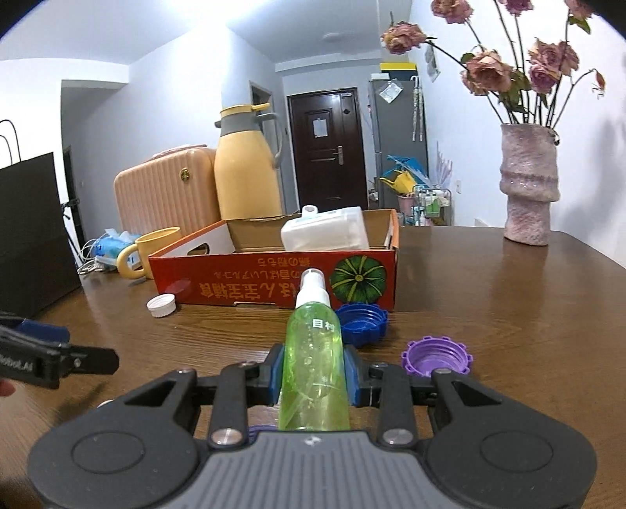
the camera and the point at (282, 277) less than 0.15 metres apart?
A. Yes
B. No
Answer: B
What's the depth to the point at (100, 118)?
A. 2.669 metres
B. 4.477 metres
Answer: A
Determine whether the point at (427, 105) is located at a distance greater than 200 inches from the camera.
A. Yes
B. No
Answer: B
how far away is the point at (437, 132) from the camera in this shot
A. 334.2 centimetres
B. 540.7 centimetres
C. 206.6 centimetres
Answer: C
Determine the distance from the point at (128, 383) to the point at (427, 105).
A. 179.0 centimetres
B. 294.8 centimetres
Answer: B
